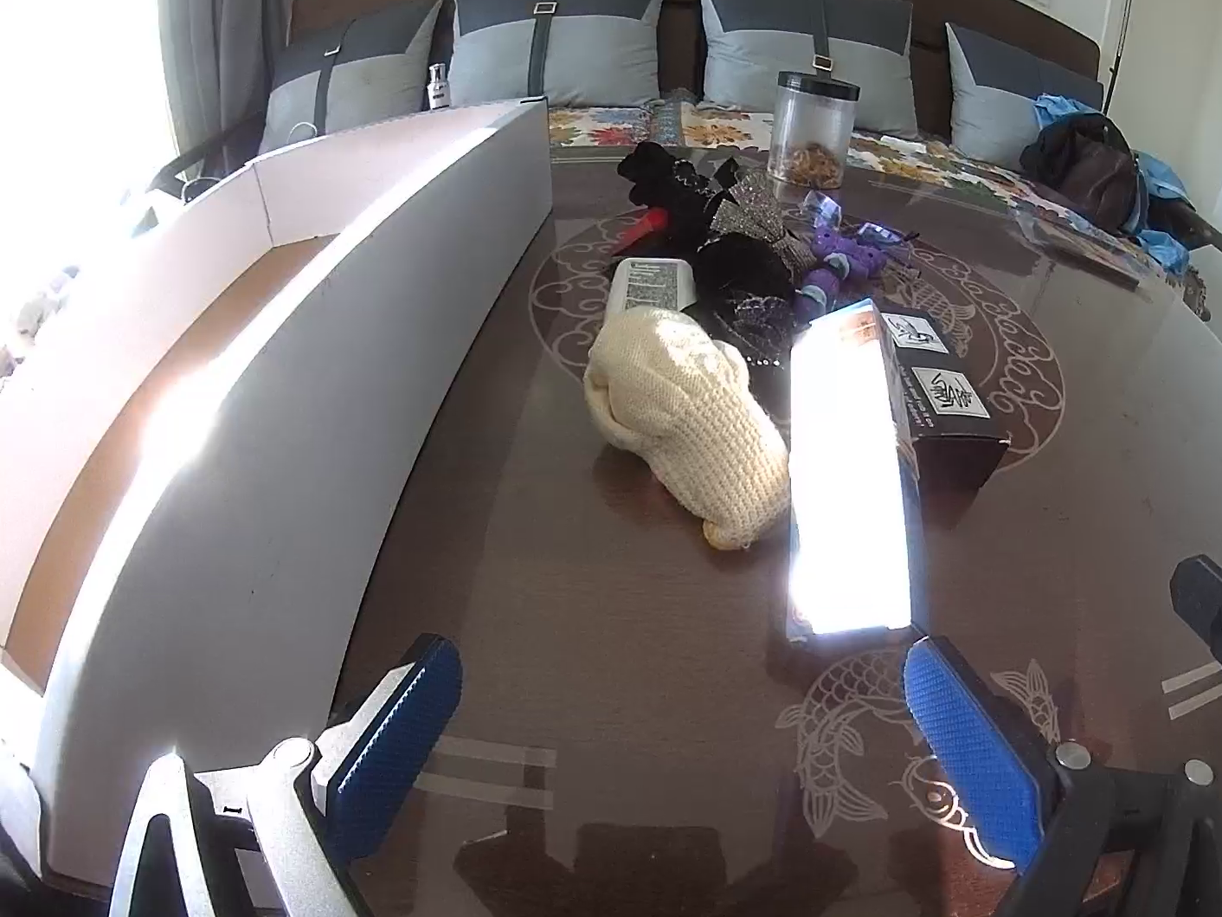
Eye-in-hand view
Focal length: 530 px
In relation to the long blue-and-white box at pixel 848,485, is the white tube right or left in the image? -> Left
Look at the long white open box at pixel 286,372: is the cream knitted hat to its left or its right in the photo? -> Right
Which way across the photo must the long white open box at pixel 286,372 be dragged so that it reaches the purple plush toy? Answer right or left. -> Right
To reach the black box at pixel 948,411, which way would the long white open box at pixel 286,372 need to slide across the image, right or left? -> Right
What depth direction, closer to the camera or farther from it, takes the white tube to the cream knitted hat? -> Closer
